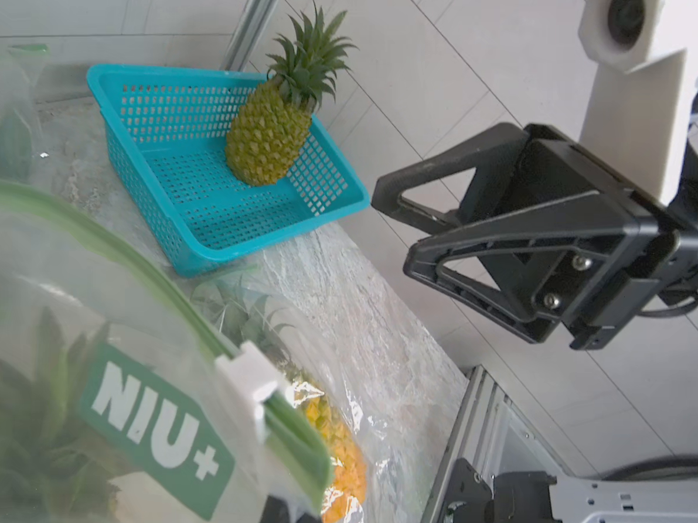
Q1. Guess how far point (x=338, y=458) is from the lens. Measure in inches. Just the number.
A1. 14.0

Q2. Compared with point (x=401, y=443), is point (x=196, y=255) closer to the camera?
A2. Yes

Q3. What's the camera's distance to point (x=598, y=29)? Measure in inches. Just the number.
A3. 7.0

